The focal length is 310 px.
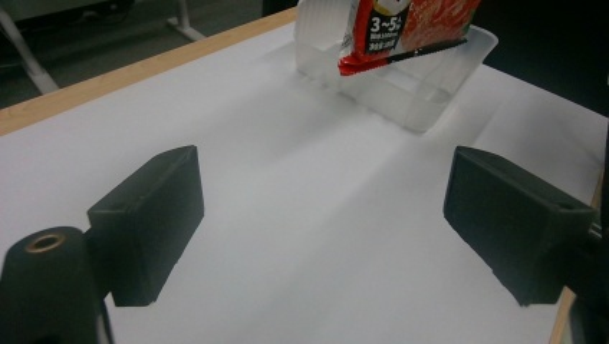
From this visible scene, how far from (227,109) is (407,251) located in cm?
26.3

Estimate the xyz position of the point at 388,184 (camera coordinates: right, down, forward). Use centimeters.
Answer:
(9.1, 1.4, 33.3)

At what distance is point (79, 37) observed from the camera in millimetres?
1639

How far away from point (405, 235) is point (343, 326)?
10.5cm

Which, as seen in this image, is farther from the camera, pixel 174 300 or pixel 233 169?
pixel 233 169

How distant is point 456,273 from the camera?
27.2cm

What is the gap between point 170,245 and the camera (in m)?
0.08

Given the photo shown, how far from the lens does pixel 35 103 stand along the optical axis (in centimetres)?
35.7

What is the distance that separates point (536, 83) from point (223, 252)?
2.021 feet

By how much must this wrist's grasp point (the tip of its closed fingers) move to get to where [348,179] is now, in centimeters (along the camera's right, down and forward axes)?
(3.7, 0.2, 21.9)

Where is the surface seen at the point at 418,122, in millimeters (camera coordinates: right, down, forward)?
(141, -60, 379)

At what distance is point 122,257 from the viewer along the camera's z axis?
6.8cm

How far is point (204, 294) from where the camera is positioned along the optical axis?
23.8 cm

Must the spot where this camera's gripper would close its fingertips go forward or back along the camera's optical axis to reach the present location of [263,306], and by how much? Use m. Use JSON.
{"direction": "forward", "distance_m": 0.125}

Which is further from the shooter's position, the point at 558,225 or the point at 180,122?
the point at 180,122

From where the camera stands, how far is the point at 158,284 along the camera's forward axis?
75mm

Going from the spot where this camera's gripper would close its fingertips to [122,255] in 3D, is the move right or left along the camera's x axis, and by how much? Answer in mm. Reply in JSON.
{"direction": "left", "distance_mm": 50}

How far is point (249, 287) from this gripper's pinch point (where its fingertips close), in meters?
0.17

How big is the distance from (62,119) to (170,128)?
0.386 ft

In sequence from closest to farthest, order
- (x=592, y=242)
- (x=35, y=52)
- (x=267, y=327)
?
(x=592, y=242) → (x=267, y=327) → (x=35, y=52)

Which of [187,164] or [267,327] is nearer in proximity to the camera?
[187,164]

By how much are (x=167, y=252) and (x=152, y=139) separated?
297 millimetres

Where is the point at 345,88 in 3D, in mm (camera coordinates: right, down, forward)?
(57, -112, 416)

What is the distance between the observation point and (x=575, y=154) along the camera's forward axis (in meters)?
0.40

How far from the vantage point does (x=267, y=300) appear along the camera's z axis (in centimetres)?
24.0

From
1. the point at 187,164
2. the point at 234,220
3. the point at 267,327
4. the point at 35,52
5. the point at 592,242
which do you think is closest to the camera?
the point at 592,242

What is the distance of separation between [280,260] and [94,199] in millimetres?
180
